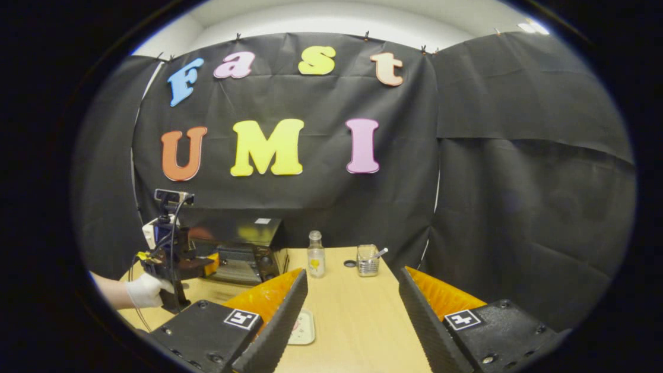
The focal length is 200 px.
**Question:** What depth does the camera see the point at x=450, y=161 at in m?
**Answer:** 0.863 m

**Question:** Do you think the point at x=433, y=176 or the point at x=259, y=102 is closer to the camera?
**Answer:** The point at x=259, y=102

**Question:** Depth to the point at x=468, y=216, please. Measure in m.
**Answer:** 0.726 m

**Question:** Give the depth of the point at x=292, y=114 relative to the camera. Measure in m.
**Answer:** 0.846 m

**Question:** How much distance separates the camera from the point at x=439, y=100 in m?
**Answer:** 0.892 m

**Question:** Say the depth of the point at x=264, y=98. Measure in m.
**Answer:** 0.813 m

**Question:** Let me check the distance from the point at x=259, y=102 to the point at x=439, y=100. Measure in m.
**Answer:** 1.012 m

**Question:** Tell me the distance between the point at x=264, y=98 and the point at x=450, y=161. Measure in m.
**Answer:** 1.042 m

